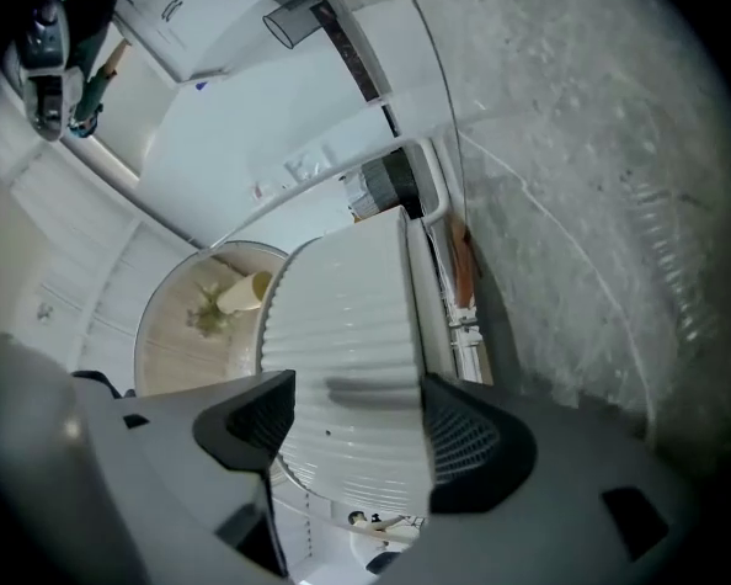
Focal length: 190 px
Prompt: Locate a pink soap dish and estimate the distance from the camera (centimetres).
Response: no pink soap dish in this image

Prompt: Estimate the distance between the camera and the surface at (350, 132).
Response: 87.9 centimeters

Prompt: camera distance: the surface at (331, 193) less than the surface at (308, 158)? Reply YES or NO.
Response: NO

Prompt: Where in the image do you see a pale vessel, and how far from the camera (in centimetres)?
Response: (245, 290), 44.1 centimeters

